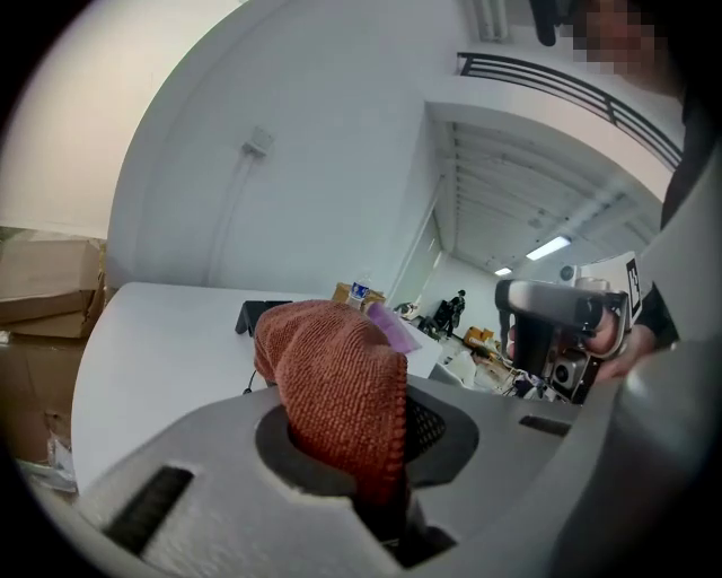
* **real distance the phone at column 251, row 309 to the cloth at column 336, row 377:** 0.296m
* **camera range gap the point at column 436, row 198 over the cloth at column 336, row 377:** 1.794m
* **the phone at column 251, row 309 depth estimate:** 0.289m
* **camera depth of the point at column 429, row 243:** 3.103m
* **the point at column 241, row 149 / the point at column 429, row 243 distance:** 3.238m
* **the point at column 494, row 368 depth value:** 3.298m
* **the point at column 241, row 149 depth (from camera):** 0.376m
